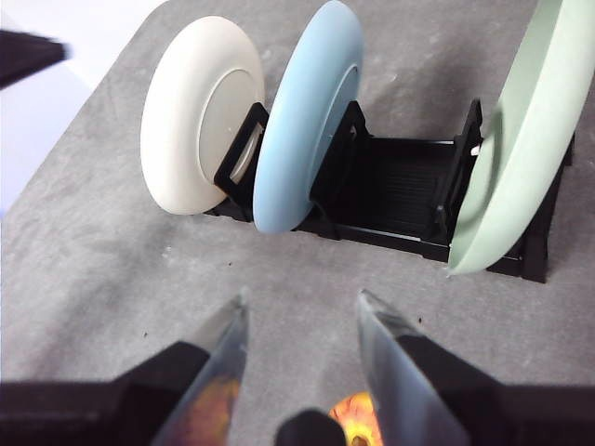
quick check: point column 489, row 134 or point column 112, row 188 closer to cam? -> point column 489, row 134
Nearer to camera: point column 374, row 380, or point column 52, row 222? -> point column 374, row 380
Point column 384, row 391 or point column 535, row 305: which one is nearer the camera? -> point column 384, row 391
Q: distance between point column 384, row 391 and point column 535, row 305 in cm? Round it. Number only. -> 26
Tell me how far into the scene point column 277, row 157 sits, measured from the camera. I need it in cm. Round it. Number only. -> 28
